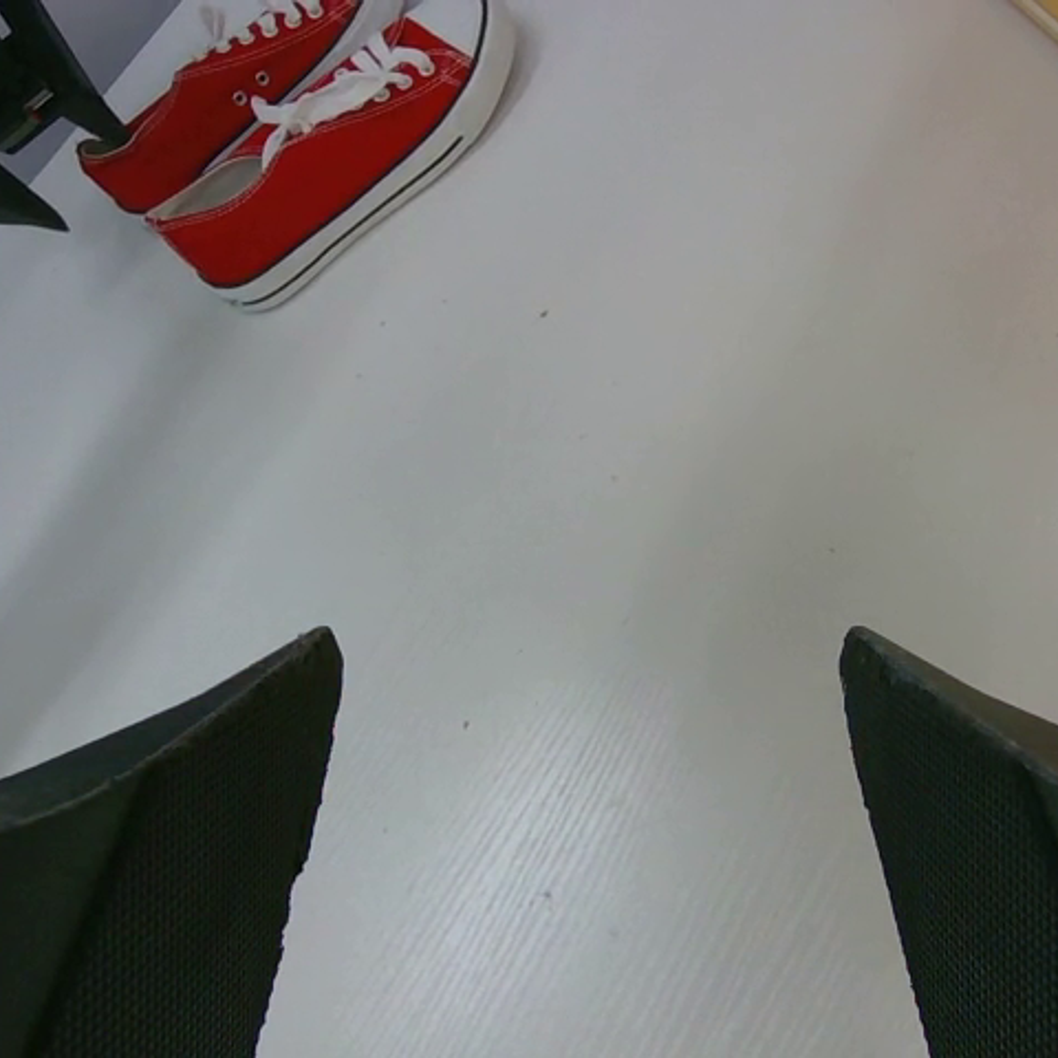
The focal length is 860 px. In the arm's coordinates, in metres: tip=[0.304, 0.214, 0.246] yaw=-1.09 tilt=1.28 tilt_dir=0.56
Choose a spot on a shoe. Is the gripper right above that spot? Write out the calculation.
Shoe: pixel (333, 159)
Where the gripper would land: (737, 795)
Offset right in the image ≈ -0.198 m
Offset up in the image ≈ 0.348 m
Image right, in the arm's axes = (cos(yaw), sin(yaw)) = (cos(-1.09), sin(-1.09)) = (0.462, -0.887)
Image up, in the arm's axes = (-sin(yaw), cos(yaw)) = (0.887, 0.462)
Move = offset right × image right + offset up × image up = -0.198 × (0.462, -0.887) + 0.348 × (0.887, 0.462) = (0.217, 0.336) m
Target = tip + move = (0.304, 0.214) + (0.217, 0.336) = (0.521, 0.550) m
Length of the move = √(0.217² + 0.336²) = 0.400 m
Lined up (within 0.02 m)? 0.400 ≥ 0.02, so no
